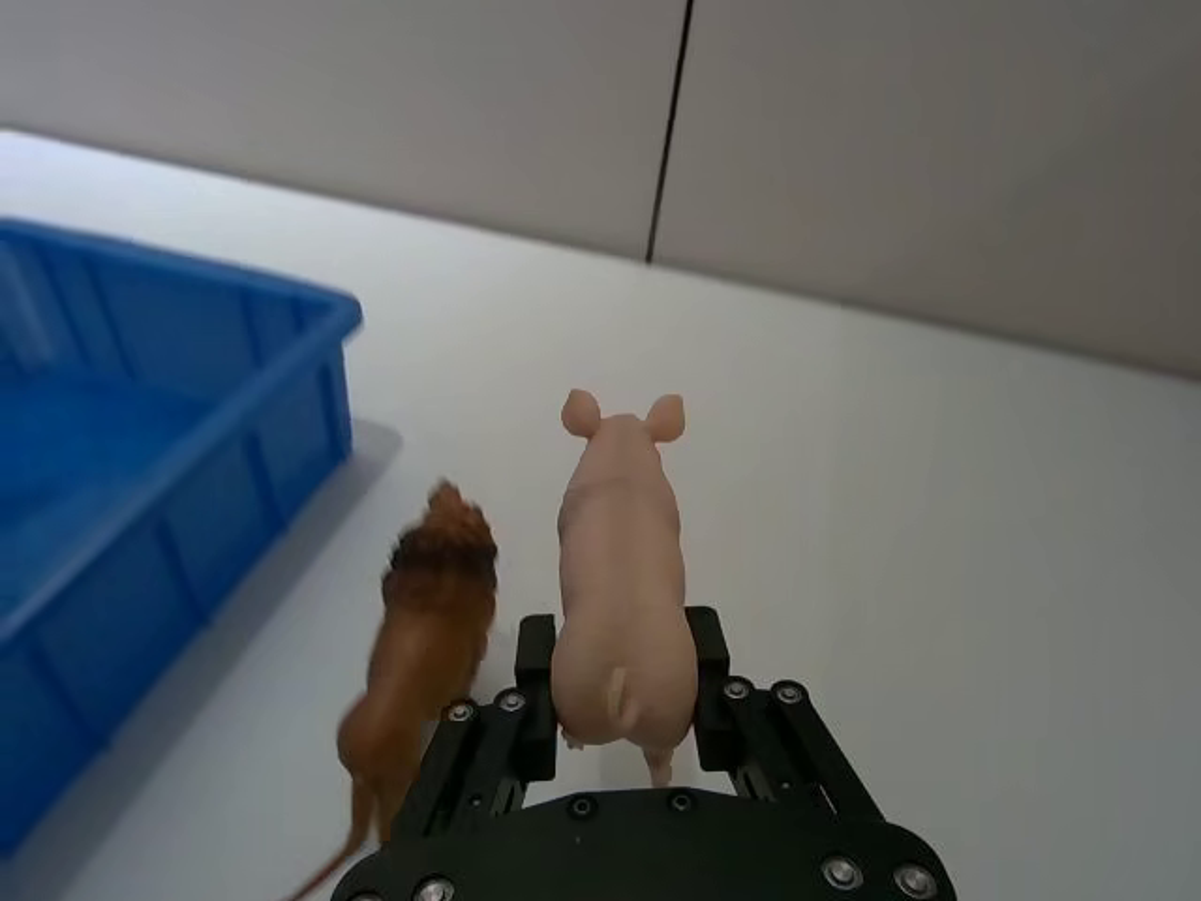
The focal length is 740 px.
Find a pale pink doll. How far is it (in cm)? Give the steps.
Position in the image: (618, 565)
Edge pixels: (559, 585), (686, 590)
Size in the image = √((686 − 559)² + (590 − 585)²) = 127 px
True size ≈ 2.8 cm
Depth = focal length × true size / size in the image = 740 × 2.8 / 127 = 16.3 cm
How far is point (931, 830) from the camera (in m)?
0.226
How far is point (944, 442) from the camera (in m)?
0.381
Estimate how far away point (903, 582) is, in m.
0.304
